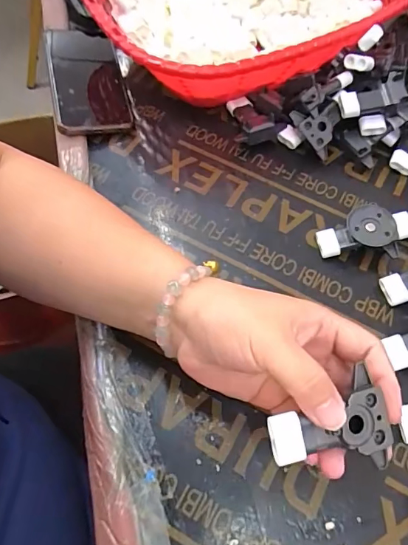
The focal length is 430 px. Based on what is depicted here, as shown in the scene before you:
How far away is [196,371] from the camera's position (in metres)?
0.28

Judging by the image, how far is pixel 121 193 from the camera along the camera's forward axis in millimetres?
424

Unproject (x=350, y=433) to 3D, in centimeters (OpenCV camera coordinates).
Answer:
(8.0, 8.7, 23.4)

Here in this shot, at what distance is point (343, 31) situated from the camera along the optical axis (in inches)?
15.26

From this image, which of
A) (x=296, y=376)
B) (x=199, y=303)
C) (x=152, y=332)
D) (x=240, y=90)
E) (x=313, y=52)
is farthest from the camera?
(x=240, y=90)

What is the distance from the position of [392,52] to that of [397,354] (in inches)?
12.45

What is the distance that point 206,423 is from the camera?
32.7 cm

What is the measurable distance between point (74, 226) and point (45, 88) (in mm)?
1382

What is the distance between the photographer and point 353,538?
0.948 feet

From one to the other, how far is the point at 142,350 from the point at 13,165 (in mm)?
186

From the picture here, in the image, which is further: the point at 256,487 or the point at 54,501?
the point at 54,501

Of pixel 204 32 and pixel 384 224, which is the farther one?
pixel 204 32

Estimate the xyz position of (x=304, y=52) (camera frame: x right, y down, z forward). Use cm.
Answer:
(9.3, -20.4, 38.2)

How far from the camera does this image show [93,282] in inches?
12.04

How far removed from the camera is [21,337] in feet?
2.05

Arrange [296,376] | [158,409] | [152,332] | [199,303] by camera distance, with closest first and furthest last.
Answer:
1. [296,376]
2. [199,303]
3. [152,332]
4. [158,409]

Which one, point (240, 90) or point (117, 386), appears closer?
point (117, 386)

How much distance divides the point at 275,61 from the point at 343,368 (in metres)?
0.28

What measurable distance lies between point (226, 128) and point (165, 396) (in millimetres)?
284

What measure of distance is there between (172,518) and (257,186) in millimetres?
288

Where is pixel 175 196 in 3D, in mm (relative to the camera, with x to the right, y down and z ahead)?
(-27, -75, 421)

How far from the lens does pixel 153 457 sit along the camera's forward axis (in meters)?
0.32

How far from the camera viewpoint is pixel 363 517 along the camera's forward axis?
0.29m
